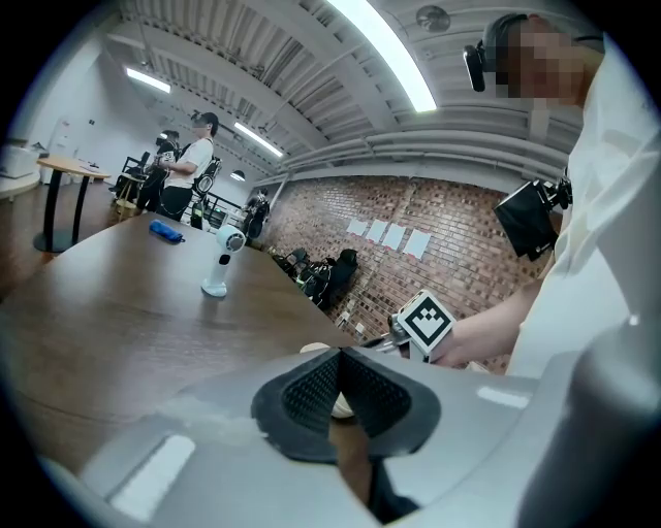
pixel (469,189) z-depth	122cm
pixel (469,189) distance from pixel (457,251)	72cm
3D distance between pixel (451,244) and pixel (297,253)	218cm
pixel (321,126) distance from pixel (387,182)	176cm
